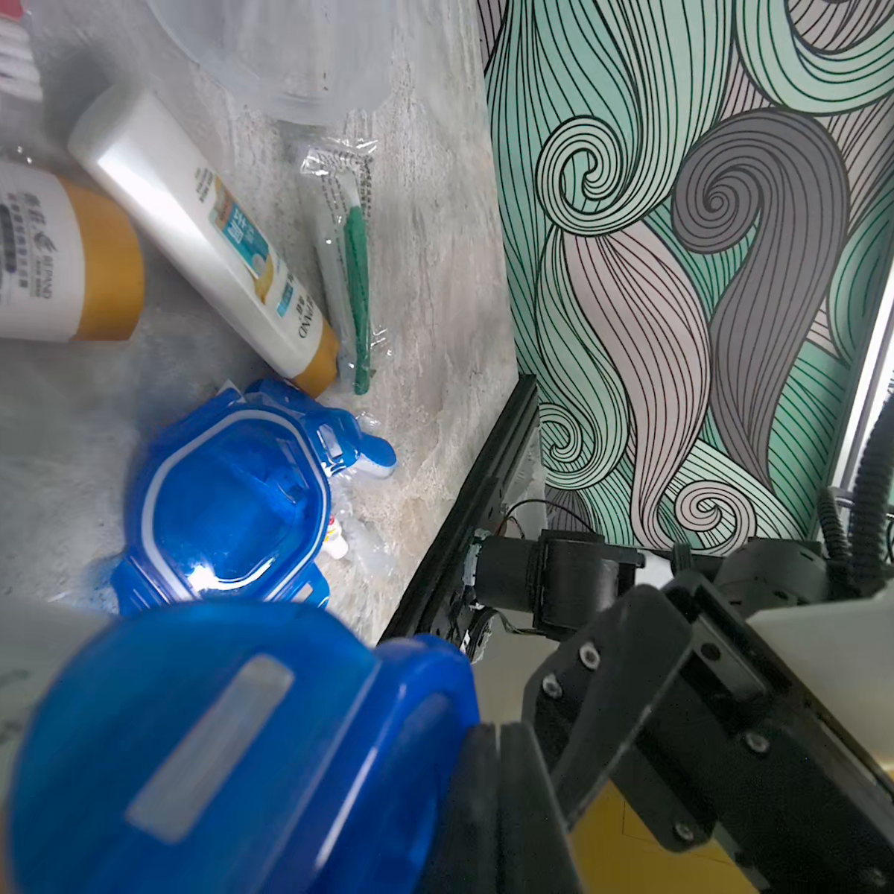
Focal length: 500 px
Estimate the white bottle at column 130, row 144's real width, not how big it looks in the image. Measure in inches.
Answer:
1.2
